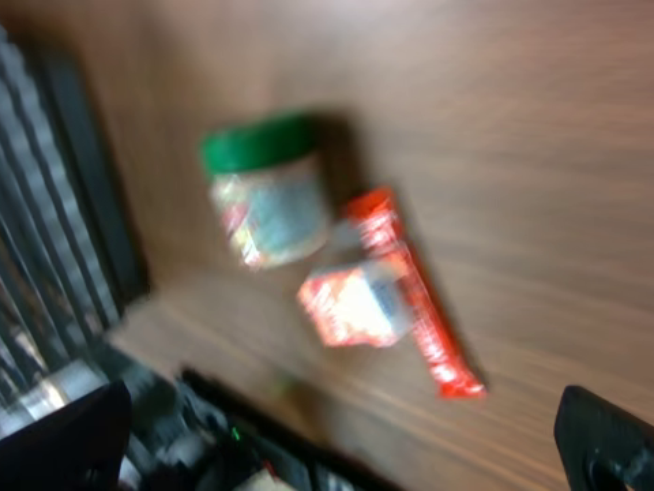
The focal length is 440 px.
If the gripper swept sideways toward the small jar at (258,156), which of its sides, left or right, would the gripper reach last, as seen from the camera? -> left
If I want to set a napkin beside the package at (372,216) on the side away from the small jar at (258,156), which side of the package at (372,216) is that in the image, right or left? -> right
